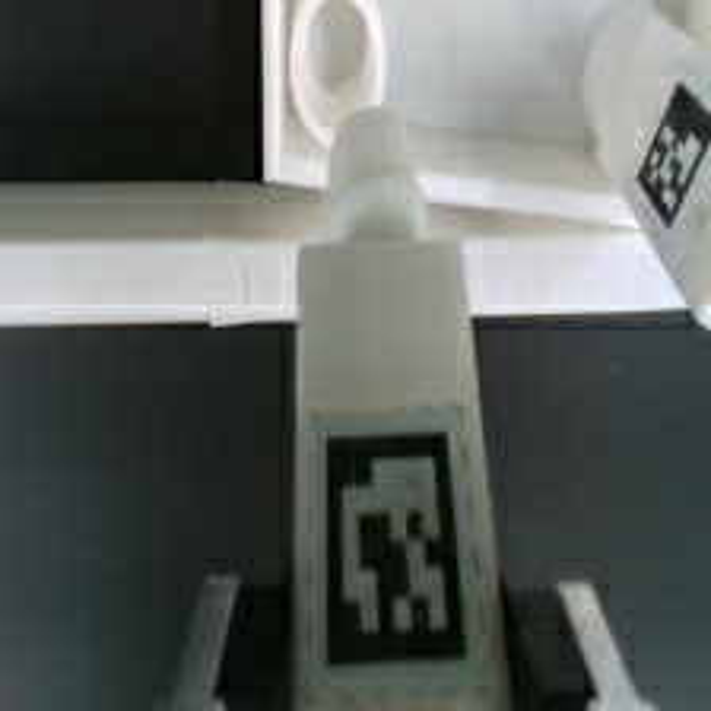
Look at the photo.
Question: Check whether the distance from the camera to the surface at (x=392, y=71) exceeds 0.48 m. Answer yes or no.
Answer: No.

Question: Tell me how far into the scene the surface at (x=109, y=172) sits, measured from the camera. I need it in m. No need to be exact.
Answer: 0.21

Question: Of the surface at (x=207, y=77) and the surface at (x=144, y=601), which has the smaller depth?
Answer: surface at (x=207, y=77)

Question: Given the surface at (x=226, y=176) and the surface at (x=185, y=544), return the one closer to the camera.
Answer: surface at (x=226, y=176)

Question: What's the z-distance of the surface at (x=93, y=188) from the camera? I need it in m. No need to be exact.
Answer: 0.21

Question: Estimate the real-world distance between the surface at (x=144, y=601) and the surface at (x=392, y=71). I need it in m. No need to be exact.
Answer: 0.22

